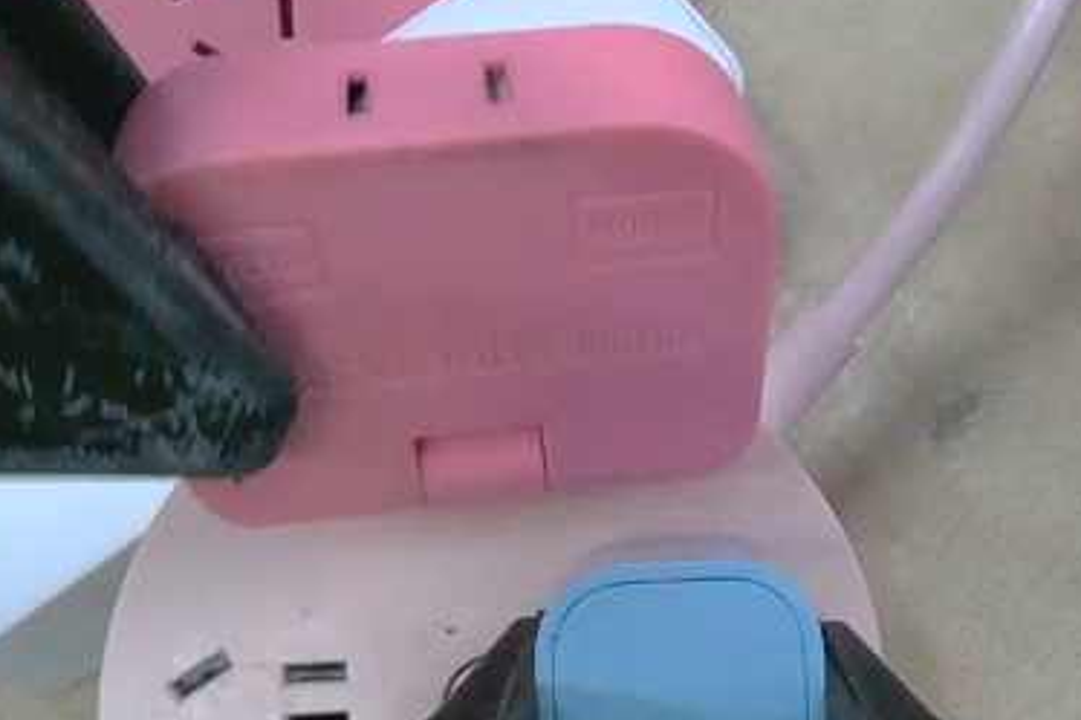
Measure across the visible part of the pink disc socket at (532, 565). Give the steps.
Physical size ≈ 9.3 cm
Opposite edges: (100, 709), (805, 475)
Apparent size = sqrt((805 - 100)^2 + (709 - 475)^2) = 743 px
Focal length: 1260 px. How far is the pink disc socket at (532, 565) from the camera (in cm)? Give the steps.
Depth = focal length * physical size / apparent size = 1260 * 9.3 / 743 = 15.8 cm
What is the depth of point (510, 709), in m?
0.113
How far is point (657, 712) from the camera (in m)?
0.119
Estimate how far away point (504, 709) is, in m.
0.113
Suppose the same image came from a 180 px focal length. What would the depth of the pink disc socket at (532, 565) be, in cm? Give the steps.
Depth = focal length * physical size / apparent size = 180 * 9.3 / 743 = 2.3 cm
